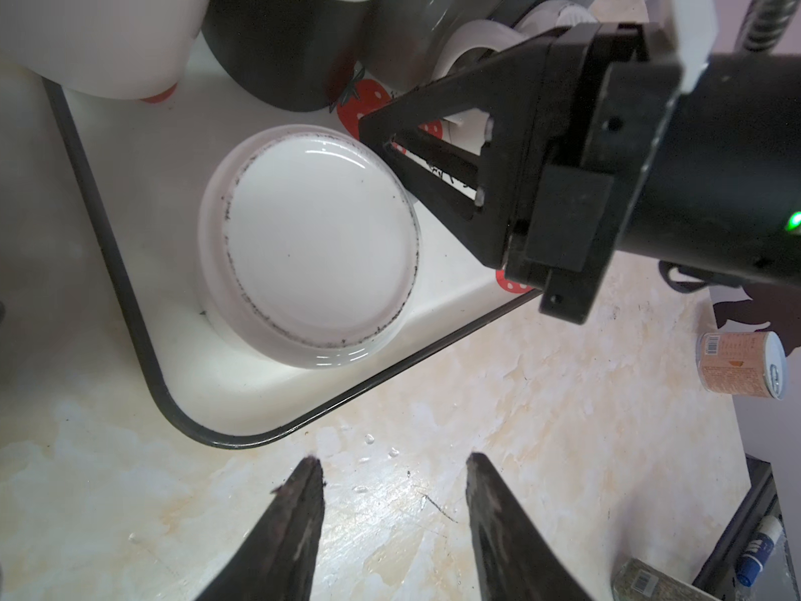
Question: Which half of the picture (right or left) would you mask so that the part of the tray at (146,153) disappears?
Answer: left

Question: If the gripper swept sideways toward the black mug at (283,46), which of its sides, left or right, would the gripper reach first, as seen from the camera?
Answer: right

